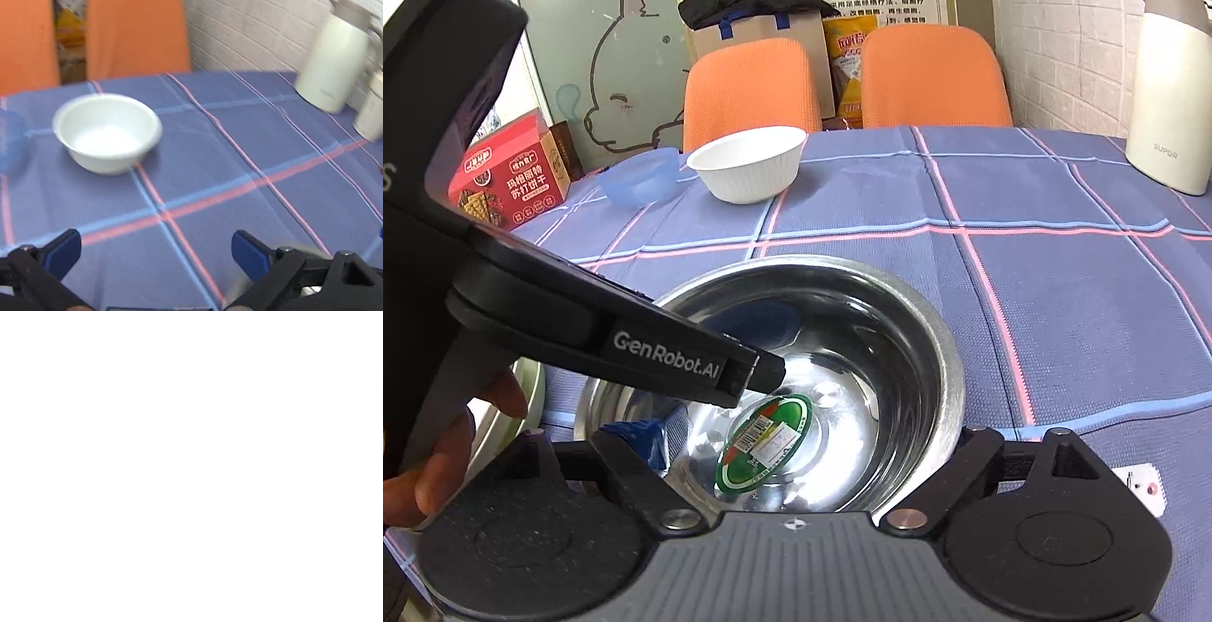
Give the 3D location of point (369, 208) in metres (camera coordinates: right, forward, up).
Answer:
(0.276, 0.351, -0.077)

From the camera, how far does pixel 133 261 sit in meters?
0.223

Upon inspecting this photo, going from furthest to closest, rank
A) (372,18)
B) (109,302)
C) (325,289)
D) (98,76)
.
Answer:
(98,76) → (372,18) → (109,302) → (325,289)

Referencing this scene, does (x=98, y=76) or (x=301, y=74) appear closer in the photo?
(x=301, y=74)

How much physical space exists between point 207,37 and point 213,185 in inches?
35.37

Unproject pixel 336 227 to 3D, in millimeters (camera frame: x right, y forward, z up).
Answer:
(188, 308, -89)

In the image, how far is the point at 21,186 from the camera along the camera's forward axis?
0.816ft

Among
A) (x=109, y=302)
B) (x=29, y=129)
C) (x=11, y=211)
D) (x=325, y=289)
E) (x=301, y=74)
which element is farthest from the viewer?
(x=301, y=74)

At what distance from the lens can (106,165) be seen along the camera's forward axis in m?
0.265

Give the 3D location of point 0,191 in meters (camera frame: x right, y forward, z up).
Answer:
(-0.200, 0.236, -0.036)

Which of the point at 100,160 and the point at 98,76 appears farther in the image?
the point at 98,76

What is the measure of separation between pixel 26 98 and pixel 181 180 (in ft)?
0.894

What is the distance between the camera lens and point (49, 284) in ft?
0.216

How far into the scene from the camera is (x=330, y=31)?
0.482m

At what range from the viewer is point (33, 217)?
0.226 m

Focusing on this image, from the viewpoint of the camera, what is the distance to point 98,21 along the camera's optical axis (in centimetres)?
74.7

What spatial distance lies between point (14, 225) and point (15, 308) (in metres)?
0.207

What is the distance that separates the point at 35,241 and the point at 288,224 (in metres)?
0.266

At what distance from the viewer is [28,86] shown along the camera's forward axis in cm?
66.9

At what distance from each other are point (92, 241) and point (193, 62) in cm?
106.7

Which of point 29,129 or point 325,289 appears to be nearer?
point 325,289

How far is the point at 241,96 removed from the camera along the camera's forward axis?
0.503m

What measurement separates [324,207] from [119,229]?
259 millimetres
